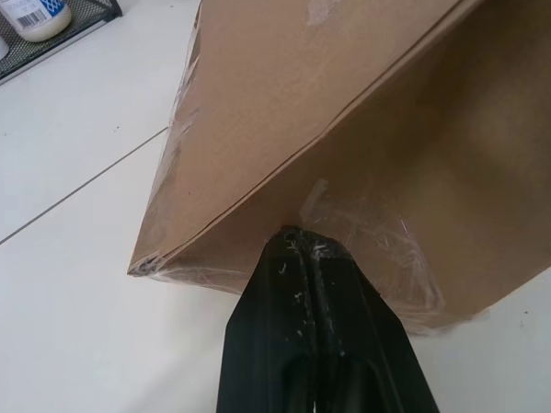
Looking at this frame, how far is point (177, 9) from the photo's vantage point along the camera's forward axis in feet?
1.105

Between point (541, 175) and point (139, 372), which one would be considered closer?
point (541, 175)

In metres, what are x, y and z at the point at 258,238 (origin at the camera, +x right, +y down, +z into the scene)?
(-0.004, 0.008, 0.090)

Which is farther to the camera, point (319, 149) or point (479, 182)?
point (479, 182)

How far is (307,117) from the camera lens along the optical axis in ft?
0.236

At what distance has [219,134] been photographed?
0.096 metres

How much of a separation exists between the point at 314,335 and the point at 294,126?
0.041 metres

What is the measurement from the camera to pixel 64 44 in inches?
13.47

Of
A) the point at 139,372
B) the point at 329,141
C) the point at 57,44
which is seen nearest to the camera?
the point at 329,141

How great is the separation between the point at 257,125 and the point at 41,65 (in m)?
0.339

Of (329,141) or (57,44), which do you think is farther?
(57,44)

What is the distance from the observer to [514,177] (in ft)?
0.295

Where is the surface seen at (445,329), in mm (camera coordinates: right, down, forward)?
(60, 44, 128)

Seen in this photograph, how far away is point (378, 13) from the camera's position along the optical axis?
65 millimetres

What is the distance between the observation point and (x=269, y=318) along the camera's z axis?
0.200ft

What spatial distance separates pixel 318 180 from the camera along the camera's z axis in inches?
3.15

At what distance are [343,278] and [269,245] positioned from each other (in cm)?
1.8

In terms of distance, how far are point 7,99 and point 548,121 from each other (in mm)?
375

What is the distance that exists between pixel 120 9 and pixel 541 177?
1.279 feet

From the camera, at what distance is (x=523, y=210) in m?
0.097

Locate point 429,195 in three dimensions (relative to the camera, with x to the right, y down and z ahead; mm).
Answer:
(41, -3, 98)

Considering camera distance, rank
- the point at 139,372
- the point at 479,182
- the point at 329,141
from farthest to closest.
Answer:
the point at 139,372 > the point at 479,182 > the point at 329,141
